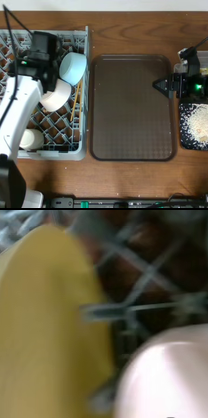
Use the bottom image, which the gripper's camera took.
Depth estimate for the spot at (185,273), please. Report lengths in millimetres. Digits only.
225
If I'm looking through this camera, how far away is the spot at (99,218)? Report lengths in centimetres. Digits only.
24.4
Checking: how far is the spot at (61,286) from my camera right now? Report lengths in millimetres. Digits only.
144
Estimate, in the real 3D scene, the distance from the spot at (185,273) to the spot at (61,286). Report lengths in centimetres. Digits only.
11.4
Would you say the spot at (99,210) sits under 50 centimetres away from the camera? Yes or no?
Yes.
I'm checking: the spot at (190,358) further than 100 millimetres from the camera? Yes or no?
Yes.
